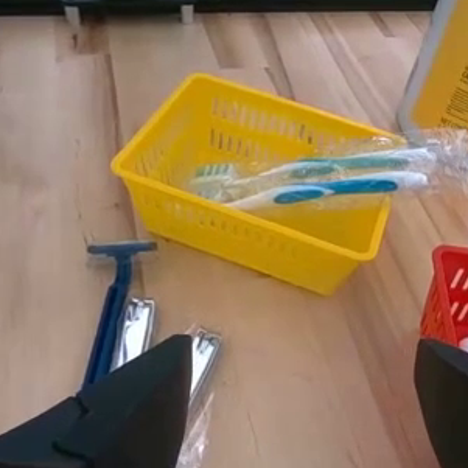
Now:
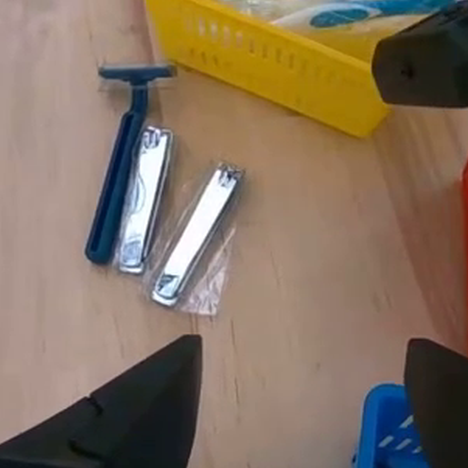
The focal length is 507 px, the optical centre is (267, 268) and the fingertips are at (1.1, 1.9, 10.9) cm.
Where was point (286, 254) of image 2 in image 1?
[262, 414]
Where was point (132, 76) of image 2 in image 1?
[117, 253]
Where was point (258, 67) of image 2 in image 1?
[231, 240]
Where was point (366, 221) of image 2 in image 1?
[335, 374]
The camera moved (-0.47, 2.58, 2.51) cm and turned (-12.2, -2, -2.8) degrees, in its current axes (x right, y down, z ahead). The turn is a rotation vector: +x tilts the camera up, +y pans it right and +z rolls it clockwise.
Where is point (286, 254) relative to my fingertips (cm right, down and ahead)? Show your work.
Same point in image 1: (262, 414)
Lens distortion: small
Corrected for the turn = (262, 414) rotated by (12.2, 2, 2.8) degrees = (275, 302)
Parallax in y = 302 - 254 = 48 px
Pixels from centre = 302 - 268 = 34 px
Depth = (focal length × move down - pixels from centre × move ahead) / parallax = (507 × 2.58 - 34 × 2.51) / 48 = (1308.06 - 85.34) / 48 = 1222.72 / 48 = 25.5 cm
Right of the camera = (x - centre x) × depth / focal length = (286 - 267) × 25.5 / 507 = 1.0 cm
Down from the camera = (y - centre y) × depth / focal length = (254 - 268) × 25.5 / 507 = -0.7 cm
From the fingertips = (right, down, depth) - fingertips = (1.0, -0.7, 25.5) - (1.1, 1.9, 10.9) = (-0.1, -2.6, 14.6) cm
Between the fingers? no
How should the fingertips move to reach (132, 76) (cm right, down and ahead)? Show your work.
Same point in image 1: (117, 253)
Lens distortion: small
Corrected for the turn = (117, 253) rotated by (12.2, 2, 2.8) degrees = (135, 136)
Parallax in y = 136 - 76 = 60 px
Pixels from centre = 136 - 268 = -132 px
Depth = (focal length × move down - pixels from centre × move ahead) / parallax = (507 × 2.58 - (-132) × 2.51) / 60 = (1308.06 - (-331.32)) / 60 = 1639.38 / 60 = 27.3 cm
Right of the camera = (x - centre x) × depth / focal length = (132 - 267) × 27.3 / 507 = -7.3 cm
Down from the camera = (y - centre y) × depth / focal length = (76 - 268) × 27.3 / 507 = -10.3 cm
From the fingertips = (right, down, depth) - fingertips = (-7.3, -10.3, 27.3) - (1.1, 1.9, 10.9) = (-8.4, -12.2, 16.4) cm
Between the fingers? no
